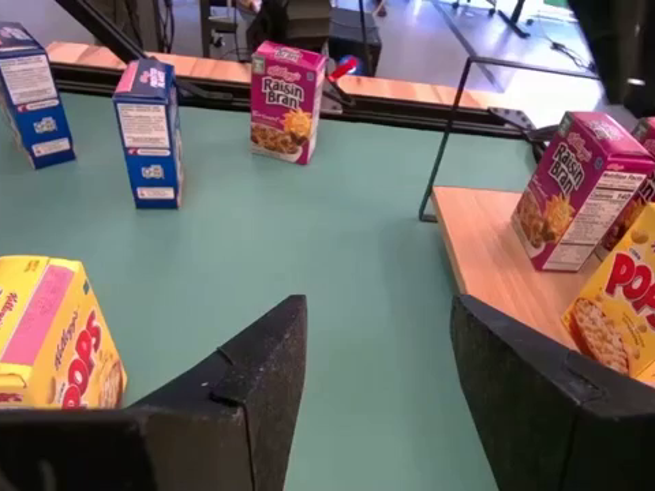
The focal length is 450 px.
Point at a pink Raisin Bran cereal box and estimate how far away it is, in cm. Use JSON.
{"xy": [594, 168], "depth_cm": 33.1}
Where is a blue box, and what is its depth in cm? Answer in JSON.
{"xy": [146, 94], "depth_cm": 37.1}
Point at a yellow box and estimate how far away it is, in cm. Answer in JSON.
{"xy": [25, 353], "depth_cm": 18.6}
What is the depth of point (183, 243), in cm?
41.7
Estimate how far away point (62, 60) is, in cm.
64.3
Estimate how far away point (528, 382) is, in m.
0.070
